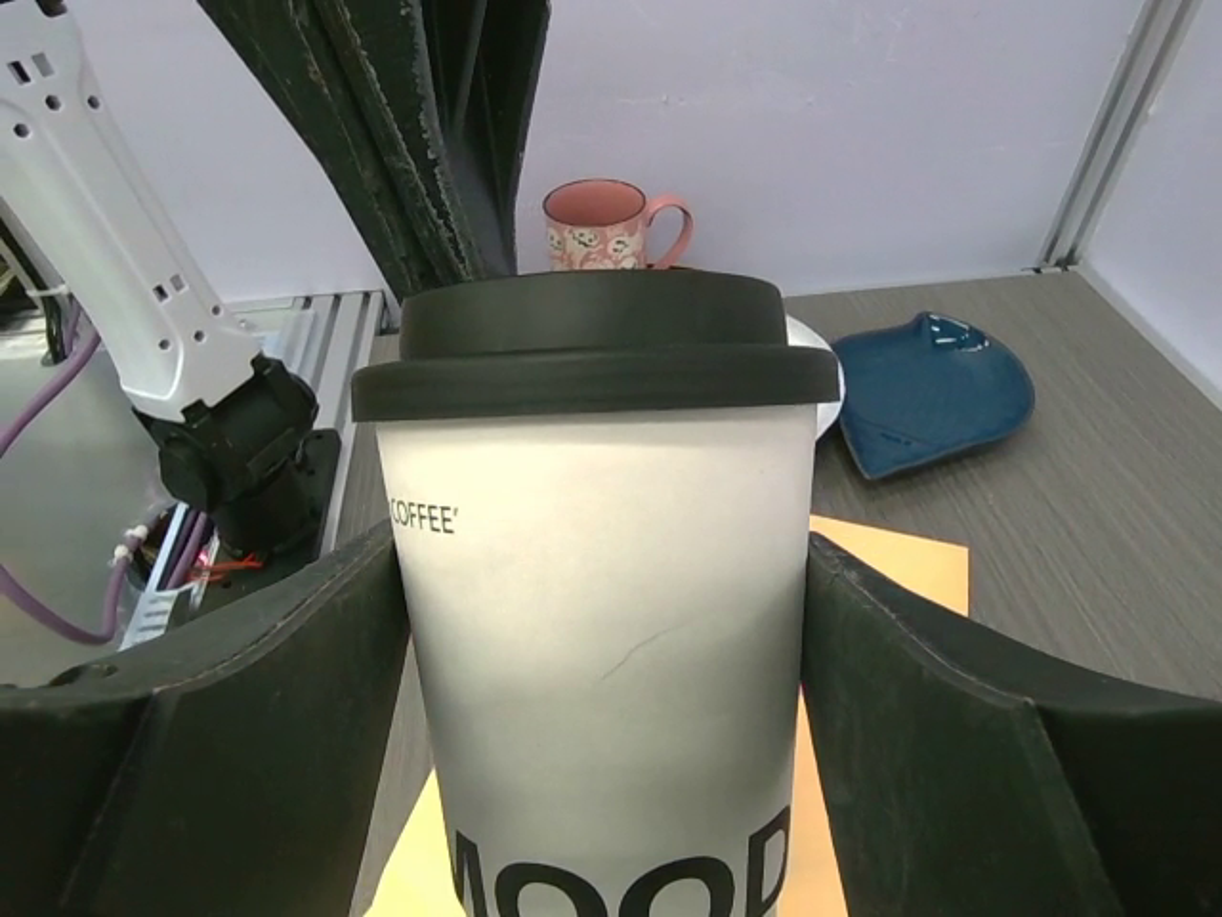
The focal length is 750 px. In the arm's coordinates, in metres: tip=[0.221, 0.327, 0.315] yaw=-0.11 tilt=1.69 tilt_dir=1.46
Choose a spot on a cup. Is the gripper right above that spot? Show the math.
Cup: pixel (600, 505)
Where the gripper would land: (600, 547)
Offset right in the picture ~ 0.001 m
Offset up in the picture ~ -0.026 m, ignoring height (the point only appears above the landing spot because of the viewpoint)
Picture right, in the arm's axes = (cos(yaw), sin(yaw)) = (cos(-0.11), sin(-0.11)) = (0.994, -0.110)
Picture up, in the arm's axes = (-sin(yaw), cos(yaw)) = (0.110, 0.994)
Move = offset right * picture right + offset up * picture up = 0.001 * (0.994, -0.110) + (-0.026) * (0.110, 0.994) = (-0.002, -0.026) m
New position = tip + move = (0.221, 0.327) + (-0.002, -0.026) = (0.219, 0.301) m
Length of the move = sqrt((-0.002)**2 + (-0.026)**2) = 0.026 m
Lined up (within 0.02 m)? 0.026 >= 0.02, so no
